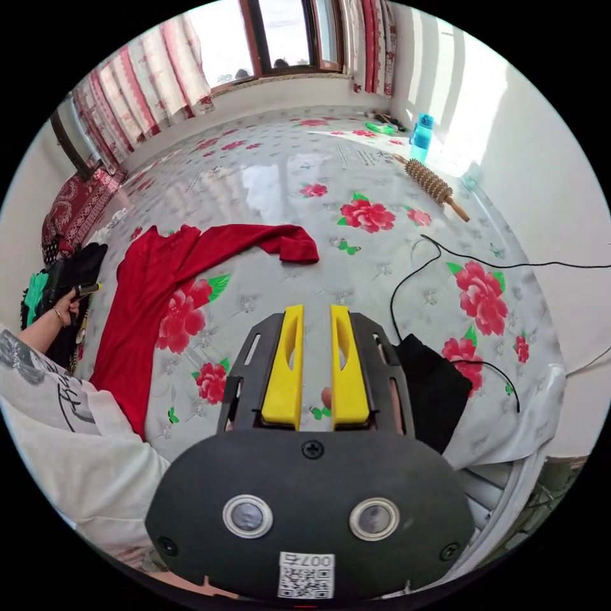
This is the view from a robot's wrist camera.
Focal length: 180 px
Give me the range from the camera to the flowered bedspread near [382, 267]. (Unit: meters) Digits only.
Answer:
0.494
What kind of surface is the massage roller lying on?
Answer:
It is lying on a shiny, pale covering printed with flowers.
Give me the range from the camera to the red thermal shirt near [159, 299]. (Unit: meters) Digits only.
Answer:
0.502
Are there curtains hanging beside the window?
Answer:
Yes, patterned curtains hang on both sides of the window.
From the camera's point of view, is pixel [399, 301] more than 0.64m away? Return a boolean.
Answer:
false
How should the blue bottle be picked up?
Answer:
Grip it around its sides and keep it upright.
